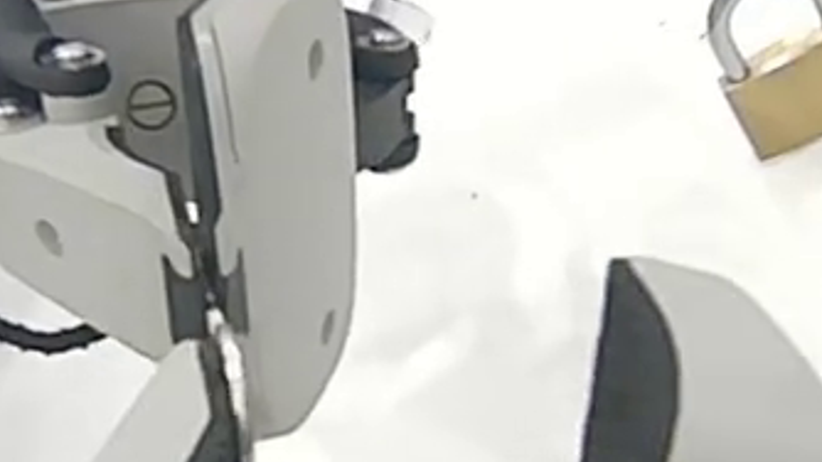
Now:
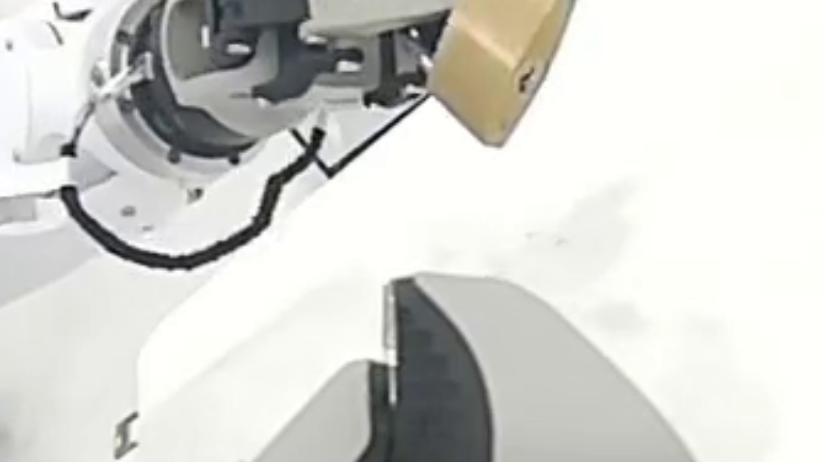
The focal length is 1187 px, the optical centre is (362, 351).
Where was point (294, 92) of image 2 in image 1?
moved
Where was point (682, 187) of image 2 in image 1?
out of view
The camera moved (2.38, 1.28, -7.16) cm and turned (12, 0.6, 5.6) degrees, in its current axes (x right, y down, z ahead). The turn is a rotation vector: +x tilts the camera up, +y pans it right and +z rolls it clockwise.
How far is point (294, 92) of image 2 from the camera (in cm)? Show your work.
Match in image 1: it moved, so can't triangulate
Depth by eye ≈ 38.9 cm
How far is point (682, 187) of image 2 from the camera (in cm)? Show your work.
Match in image 1: out of view, so can't triangulate
Depth by eye ≈ 48.2 cm
